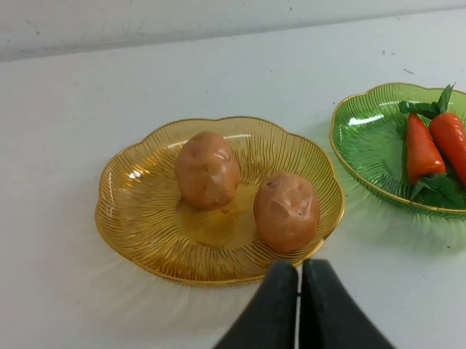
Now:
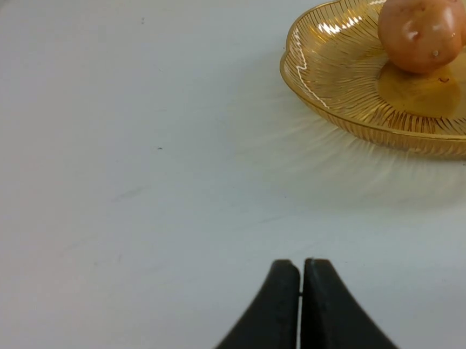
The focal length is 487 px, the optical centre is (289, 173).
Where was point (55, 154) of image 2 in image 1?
out of view
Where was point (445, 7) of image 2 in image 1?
[222, 166]
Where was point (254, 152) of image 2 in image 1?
[76, 291]
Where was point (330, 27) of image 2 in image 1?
[136, 168]
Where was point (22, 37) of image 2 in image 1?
out of view
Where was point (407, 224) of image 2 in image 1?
[198, 345]
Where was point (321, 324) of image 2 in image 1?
on the gripper
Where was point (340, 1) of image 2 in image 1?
[143, 143]
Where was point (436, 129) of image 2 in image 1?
[219, 258]
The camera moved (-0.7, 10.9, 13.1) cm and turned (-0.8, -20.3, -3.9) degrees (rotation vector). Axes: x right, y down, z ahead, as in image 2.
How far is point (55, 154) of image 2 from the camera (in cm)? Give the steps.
Match in image 1: out of view, so can't triangulate
Estimated depth ≈ 38.7 cm
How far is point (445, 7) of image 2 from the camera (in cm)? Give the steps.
Match in image 1: (222, 166)
Lens distortion: small
Corrected for the turn = (222, 166) rotated by (0.8, 20.3, 3.9) degrees = (397, 160)
Parallax in y = 160 − 7 = 153 px
Pixels from centre = 160 − 173 = -13 px
Depth = (focal length × move down − pixels from centre × move ahead) / parallax = (487 × 10.9 − (-13) × 13.1) / 153 = (5308.3 − (-170.3)) / 153 = 5478.6 / 153 = 35.8 cm
